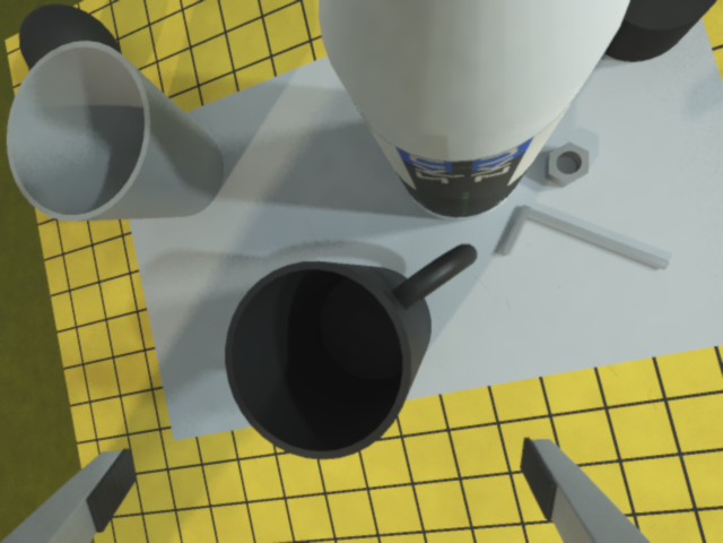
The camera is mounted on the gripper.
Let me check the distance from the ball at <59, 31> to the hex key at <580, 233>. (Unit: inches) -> 12.9 inches.
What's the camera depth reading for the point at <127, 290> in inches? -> 11.4 inches.
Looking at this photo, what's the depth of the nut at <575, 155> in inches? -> 8.3 inches.
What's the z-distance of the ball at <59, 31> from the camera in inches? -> 9.4 inches.
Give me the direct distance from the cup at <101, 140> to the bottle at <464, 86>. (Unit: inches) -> 10.1 inches.
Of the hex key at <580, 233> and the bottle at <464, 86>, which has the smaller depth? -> The bottle.
